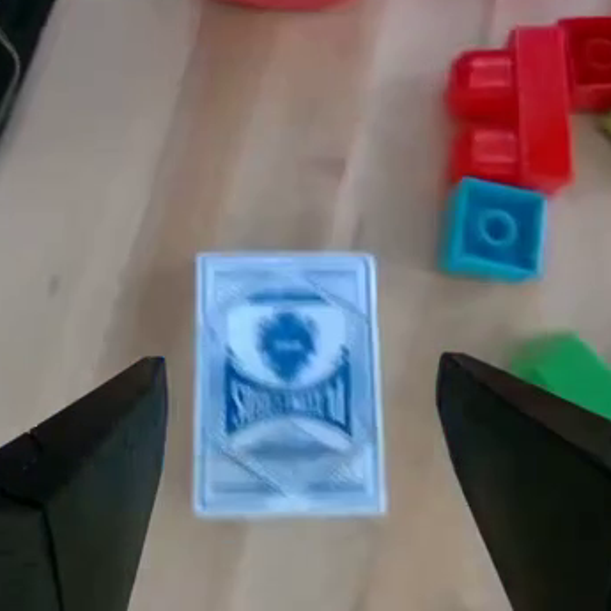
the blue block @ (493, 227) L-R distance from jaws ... right: 3.0 inches
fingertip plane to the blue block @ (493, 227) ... 4.5 inches
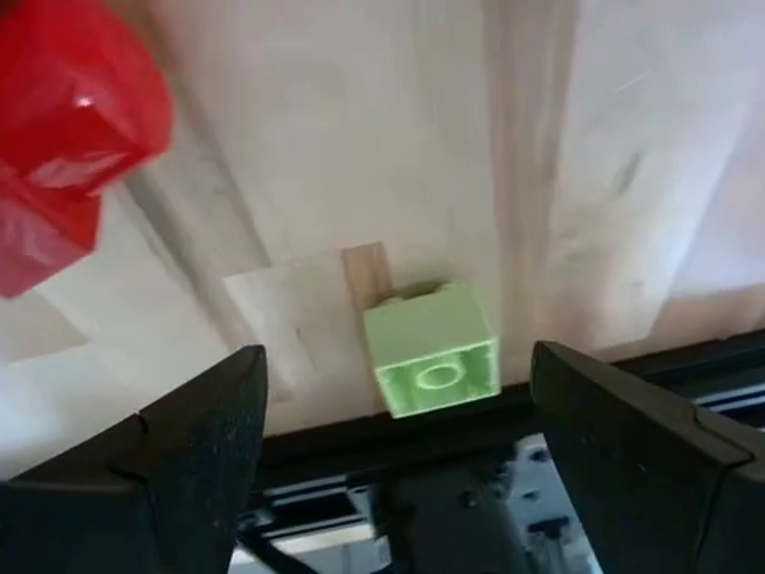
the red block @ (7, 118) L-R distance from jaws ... left: 2.2 inches
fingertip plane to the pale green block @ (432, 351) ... 0.9 inches
